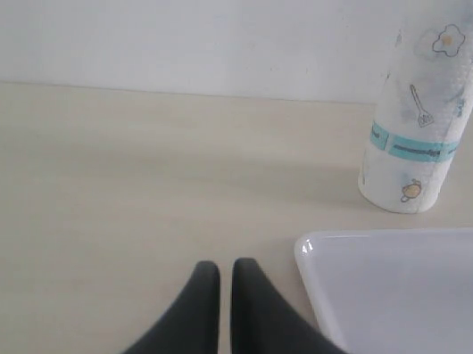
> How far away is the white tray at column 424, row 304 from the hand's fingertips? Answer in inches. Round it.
It measures 10 in.
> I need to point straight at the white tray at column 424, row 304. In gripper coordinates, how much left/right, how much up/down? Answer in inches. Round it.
You'd move 6 in to the right and 5 in down.
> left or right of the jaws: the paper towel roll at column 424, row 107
right
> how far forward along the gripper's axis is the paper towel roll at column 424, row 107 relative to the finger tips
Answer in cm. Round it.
Roughly 29 cm.
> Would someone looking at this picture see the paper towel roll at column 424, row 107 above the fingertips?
Yes.
